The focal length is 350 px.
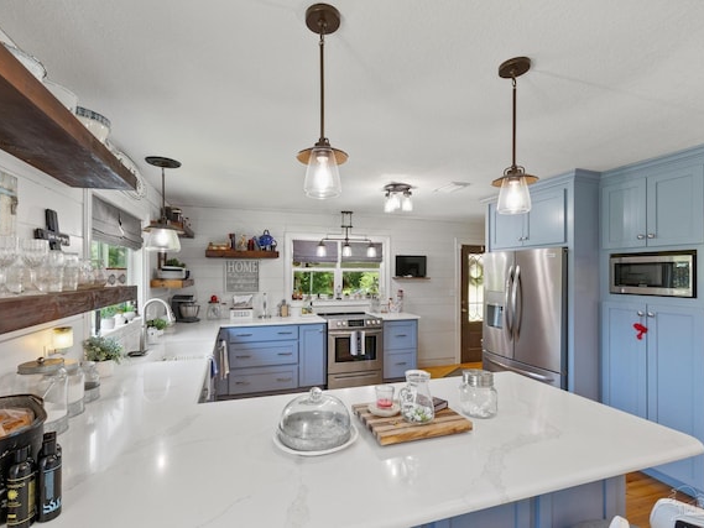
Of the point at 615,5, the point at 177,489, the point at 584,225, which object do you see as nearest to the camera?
the point at 177,489

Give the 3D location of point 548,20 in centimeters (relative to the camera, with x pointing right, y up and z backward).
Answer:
(64, 79, -116)

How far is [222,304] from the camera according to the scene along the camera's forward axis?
4.40m

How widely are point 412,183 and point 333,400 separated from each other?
242cm

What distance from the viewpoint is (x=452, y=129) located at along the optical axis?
2.04 m

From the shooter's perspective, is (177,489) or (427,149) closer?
(177,489)

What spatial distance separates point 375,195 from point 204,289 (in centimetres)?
244

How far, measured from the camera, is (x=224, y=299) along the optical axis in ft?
14.5

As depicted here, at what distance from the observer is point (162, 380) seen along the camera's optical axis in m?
1.84

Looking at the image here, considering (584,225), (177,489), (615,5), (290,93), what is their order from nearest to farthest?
(177,489), (615,5), (290,93), (584,225)

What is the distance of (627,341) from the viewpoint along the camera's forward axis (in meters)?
2.73

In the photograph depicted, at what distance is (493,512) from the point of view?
3.53ft

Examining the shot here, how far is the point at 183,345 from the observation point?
2.83 metres

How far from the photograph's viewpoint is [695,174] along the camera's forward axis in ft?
7.67

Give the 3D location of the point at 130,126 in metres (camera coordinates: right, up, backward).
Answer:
(-1.26, 0.78, -1.96)

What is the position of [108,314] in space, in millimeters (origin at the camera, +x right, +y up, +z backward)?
(-1753, -364, -2459)

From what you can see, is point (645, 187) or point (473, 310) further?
point (473, 310)

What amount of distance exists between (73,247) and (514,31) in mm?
2149

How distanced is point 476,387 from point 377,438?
0.52 meters

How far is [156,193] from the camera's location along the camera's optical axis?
3.54 m

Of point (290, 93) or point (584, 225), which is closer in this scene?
point (290, 93)

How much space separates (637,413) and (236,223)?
4351mm

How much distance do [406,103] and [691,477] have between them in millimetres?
3019
